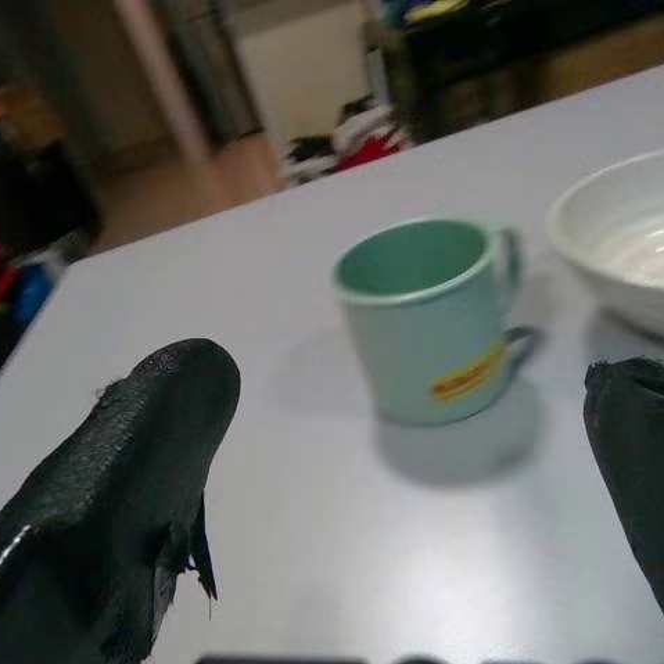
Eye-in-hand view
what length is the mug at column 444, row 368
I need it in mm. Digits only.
106
